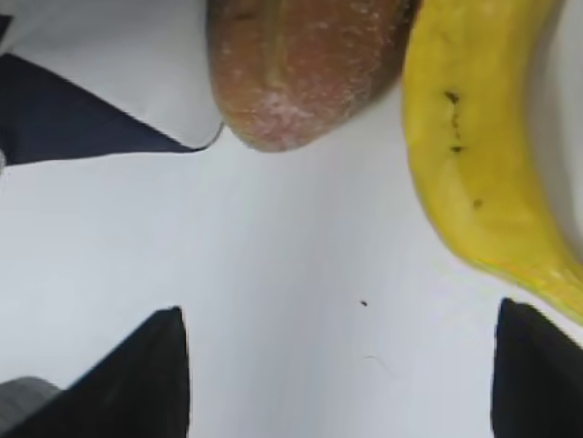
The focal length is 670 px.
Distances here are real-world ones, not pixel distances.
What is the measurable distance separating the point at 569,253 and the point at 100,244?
234 mm

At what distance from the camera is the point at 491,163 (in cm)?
19.2

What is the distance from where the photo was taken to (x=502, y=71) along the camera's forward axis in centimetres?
18.8

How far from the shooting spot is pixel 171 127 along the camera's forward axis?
0.847 ft

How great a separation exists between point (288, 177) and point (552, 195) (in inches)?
4.21

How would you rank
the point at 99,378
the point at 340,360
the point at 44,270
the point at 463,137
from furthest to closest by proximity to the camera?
the point at 44,270 > the point at 340,360 > the point at 463,137 > the point at 99,378

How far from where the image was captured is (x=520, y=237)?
196mm

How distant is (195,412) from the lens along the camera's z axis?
0.32 meters

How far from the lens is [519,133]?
0.19m

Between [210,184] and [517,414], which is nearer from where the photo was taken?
[517,414]

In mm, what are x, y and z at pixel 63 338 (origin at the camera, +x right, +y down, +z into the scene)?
(-120, 63, 369)

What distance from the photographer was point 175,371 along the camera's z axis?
112 millimetres

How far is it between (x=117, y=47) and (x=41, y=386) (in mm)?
230

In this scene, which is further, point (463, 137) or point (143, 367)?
point (463, 137)

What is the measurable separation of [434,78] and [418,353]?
0.10 meters

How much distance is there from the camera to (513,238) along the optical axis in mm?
197

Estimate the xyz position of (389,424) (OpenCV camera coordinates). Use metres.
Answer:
(0.037, 0.079, 0.256)

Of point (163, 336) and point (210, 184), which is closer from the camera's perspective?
point (163, 336)

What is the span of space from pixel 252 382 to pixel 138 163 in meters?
0.12

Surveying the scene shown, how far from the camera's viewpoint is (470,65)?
0.19 metres

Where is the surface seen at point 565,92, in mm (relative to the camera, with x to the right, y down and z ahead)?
(88, -41, 209)

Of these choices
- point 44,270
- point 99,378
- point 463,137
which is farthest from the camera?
point 44,270

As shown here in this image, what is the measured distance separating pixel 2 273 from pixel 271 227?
0.19 meters
